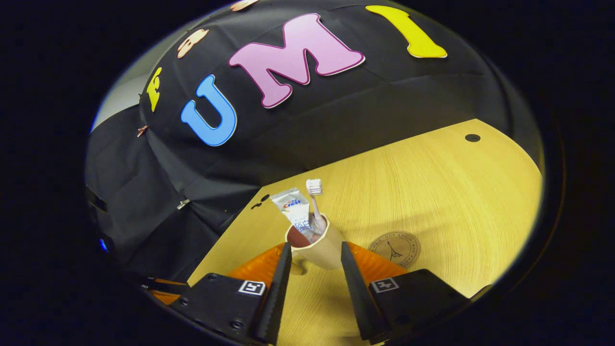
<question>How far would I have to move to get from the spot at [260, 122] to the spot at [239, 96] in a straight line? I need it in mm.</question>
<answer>Approx. 142 millimeters</answer>
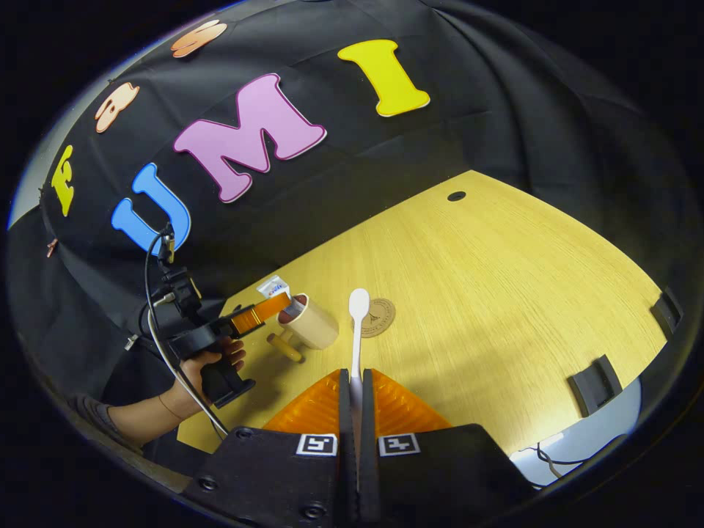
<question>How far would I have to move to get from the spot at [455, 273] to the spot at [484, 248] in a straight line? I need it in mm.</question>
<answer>Approx. 85 millimeters</answer>
